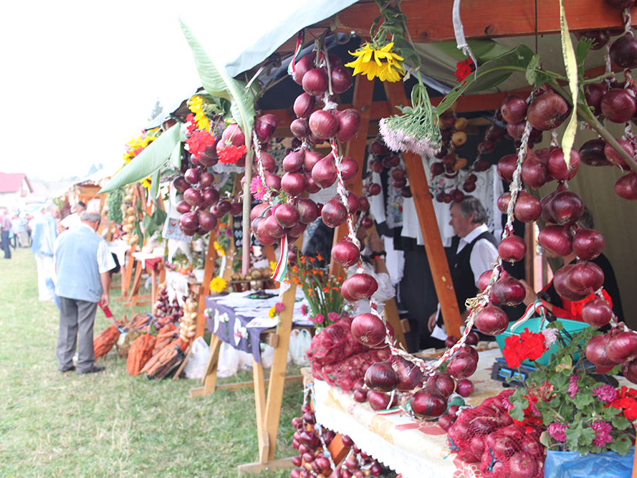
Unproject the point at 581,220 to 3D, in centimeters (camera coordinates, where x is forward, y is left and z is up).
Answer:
(227, -129, 9)

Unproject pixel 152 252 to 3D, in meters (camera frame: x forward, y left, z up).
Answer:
(7.17, 2.56, -0.21)

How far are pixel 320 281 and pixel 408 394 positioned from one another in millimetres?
1011

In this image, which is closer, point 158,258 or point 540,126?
point 540,126

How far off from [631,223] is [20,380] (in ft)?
18.8

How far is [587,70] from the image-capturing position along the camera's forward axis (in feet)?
7.63

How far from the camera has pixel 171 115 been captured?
94.8 inches

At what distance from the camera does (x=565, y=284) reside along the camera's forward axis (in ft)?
3.62

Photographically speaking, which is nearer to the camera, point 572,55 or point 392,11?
point 572,55

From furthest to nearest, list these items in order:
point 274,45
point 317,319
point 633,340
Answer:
point 317,319, point 274,45, point 633,340

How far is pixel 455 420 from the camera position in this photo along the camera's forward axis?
63.3 inches

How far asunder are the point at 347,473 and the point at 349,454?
9 centimetres

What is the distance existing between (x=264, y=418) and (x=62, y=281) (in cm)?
317

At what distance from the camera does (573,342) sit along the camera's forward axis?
4.47ft

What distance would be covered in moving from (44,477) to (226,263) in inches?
90.8

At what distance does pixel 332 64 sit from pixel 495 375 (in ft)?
4.83

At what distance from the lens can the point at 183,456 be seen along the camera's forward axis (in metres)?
3.26

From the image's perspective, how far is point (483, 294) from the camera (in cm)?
117

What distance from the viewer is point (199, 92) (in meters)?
1.82

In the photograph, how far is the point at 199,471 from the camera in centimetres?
306

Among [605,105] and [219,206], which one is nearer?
[605,105]

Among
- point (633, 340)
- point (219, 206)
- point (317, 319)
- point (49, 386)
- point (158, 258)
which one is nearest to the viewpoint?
point (633, 340)

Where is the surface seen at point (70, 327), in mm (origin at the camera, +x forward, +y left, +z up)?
(5206, 2770, -984)
